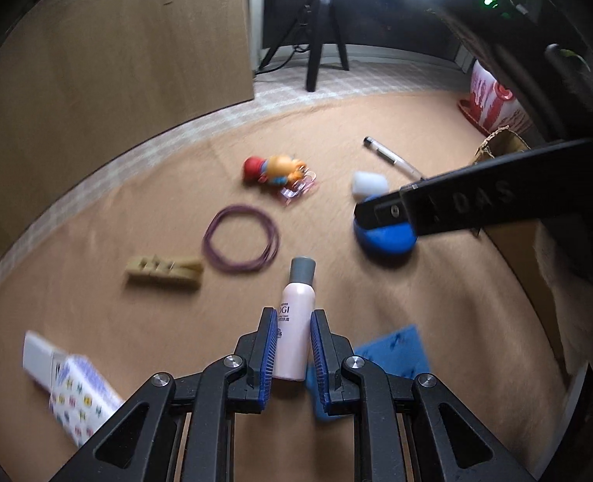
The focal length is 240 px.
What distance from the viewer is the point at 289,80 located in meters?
0.324

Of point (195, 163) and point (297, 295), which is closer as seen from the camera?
point (297, 295)

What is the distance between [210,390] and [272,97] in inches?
13.18

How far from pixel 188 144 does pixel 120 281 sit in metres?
0.158

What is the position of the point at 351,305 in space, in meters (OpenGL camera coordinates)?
(0.038, -0.044, -0.157)

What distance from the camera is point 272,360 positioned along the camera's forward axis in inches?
3.61

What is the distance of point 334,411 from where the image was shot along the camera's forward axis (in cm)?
6.1

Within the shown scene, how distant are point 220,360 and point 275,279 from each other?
0.091 meters

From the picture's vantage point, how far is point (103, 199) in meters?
0.185

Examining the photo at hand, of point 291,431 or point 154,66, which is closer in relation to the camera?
point 291,431

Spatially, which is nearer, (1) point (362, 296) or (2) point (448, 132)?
(1) point (362, 296)

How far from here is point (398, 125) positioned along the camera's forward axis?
27.6 cm

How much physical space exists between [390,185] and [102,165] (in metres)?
0.330

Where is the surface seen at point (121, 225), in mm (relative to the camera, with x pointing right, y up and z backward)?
(-156, 16, -173)

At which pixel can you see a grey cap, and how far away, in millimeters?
[302, 271], 133 millimeters

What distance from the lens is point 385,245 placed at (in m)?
0.167

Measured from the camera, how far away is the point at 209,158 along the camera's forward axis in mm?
214

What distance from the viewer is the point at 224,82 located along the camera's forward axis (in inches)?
9.53
